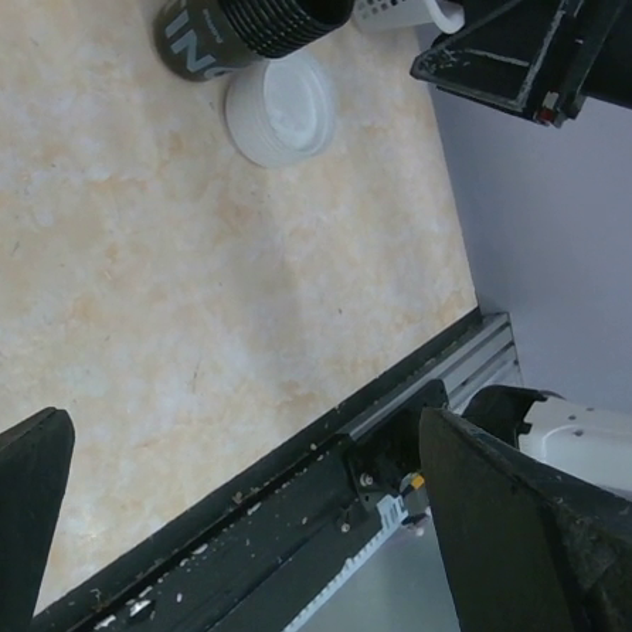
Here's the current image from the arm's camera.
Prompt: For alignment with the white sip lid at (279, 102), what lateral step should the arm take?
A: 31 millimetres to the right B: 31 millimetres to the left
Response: A: 31 millimetres to the right

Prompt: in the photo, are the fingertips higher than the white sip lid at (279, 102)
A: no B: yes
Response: A: no

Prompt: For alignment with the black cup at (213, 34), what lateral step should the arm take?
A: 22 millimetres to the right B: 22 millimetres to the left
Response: B: 22 millimetres to the left

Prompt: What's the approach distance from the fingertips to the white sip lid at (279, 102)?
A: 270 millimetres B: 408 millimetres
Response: B: 408 millimetres

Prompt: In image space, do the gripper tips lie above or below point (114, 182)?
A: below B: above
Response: A: below

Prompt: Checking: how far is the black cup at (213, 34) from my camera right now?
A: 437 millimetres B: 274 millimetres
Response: A: 437 millimetres

